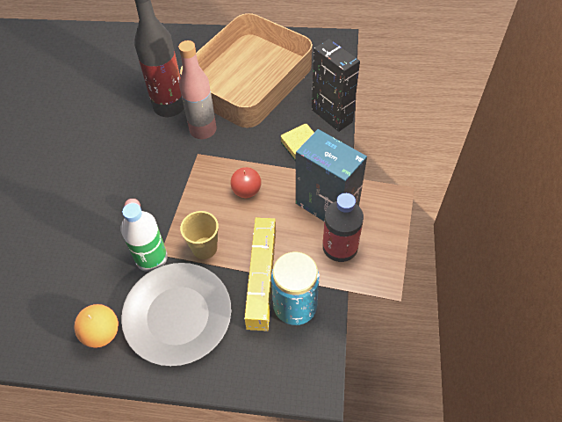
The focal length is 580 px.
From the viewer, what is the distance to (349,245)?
3.381 feet

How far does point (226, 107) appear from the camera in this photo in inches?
49.10

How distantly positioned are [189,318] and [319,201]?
1.047 ft

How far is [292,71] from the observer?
1284 mm

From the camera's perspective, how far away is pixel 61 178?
47.26 inches

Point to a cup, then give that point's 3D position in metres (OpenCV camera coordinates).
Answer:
(201, 231), at (-0.151, 0.039, 1.092)

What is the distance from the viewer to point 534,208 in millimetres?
1148

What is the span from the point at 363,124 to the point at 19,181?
153.8 cm

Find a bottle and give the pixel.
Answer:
[143, 238]

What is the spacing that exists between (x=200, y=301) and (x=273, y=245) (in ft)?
0.541

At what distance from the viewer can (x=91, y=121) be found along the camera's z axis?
4.226 feet

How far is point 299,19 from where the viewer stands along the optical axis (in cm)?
279.4

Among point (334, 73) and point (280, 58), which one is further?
point (280, 58)

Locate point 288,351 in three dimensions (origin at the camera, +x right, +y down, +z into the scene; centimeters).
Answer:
(1.2, 23.8, 98.7)

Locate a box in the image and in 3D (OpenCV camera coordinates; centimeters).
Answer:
(261, 274), at (-3.5, 11.1, 101.1)

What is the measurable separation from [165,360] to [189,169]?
1.365ft

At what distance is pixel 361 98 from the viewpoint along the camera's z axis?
8.193ft

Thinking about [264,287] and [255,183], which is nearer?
[264,287]

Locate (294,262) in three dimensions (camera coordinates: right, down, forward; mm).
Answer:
(22, 82, 931)

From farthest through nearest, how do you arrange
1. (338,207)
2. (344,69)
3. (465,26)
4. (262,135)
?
(465,26), (262,135), (344,69), (338,207)
